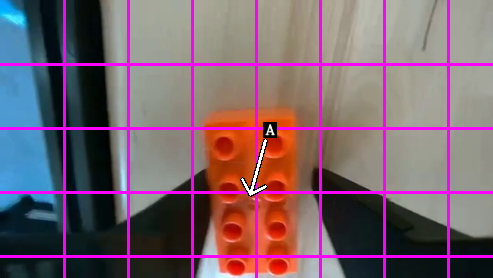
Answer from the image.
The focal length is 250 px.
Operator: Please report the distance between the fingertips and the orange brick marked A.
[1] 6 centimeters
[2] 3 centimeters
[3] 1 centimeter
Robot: [2] 3 centimeters
